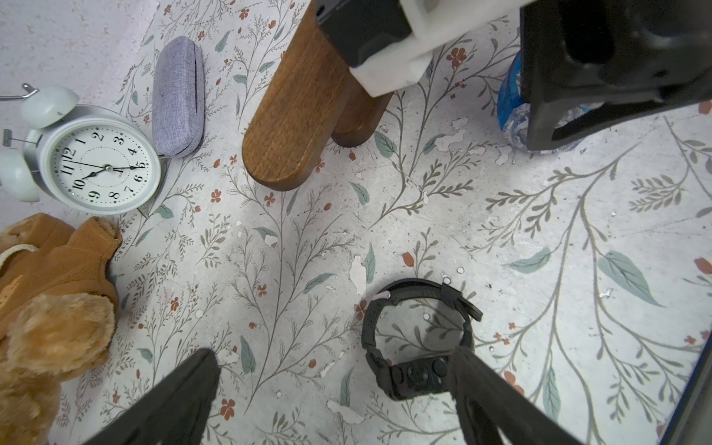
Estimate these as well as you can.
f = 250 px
Operator: Distance of the alarm clock from the lens?
Robot: 0.258 m.
Operator: Operator question: is the alarm clock to the gripper's left in this view? Yes or no?
Robot: Yes.
Operator: Looking through the gripper camera, what's the vertical distance between the gripper's aim line and the alarm clock?
Robot: 0.027 m up.
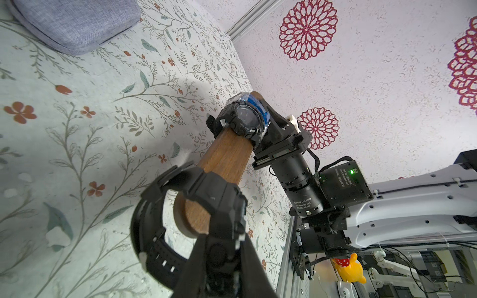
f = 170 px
Operator: Distance of the watch @ (x=244, y=114) from the lens?
Robot: 0.221 m.
Operator: Operator question: is the watch @ (x=244, y=114) to the gripper's left in this view? Yes or no?
Robot: No.
Operator: Looking through the gripper camera, what's the vertical distance between the gripper's aim line and the watch @ (x=244, y=114)?
Robot: 0.025 m up.
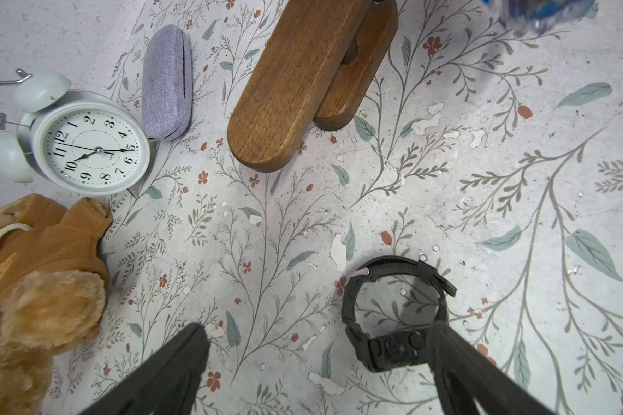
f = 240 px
Operator: Distance of the alarm clock from the lens?
Robot: 0.257 m.
Operator: Operator question: is the alarm clock to the gripper's left in this view? Yes or no?
Robot: Yes.
Operator: Looking through the gripper camera, what's the vertical distance between the gripper's aim line and the alarm clock?
Robot: 0.025 m up.
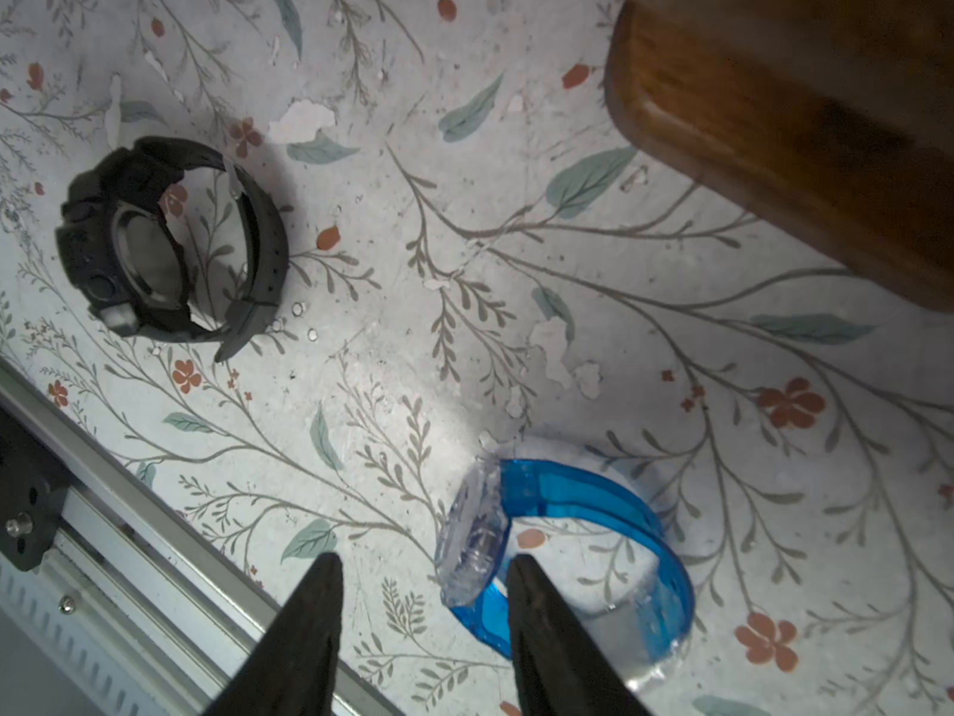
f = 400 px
Operator: Distance of the chunky black watch @ (x=121, y=255) from the lens?
Robot: 0.141 m.
Operator: Operator question: is the blue watch @ (x=641, y=630) to the gripper's left in this view? Yes or no?
Robot: No.
Operator: Looking through the gripper camera, what's the vertical distance between the gripper's aim line and the chunky black watch @ (x=121, y=255)?
Robot: 0.053 m up.
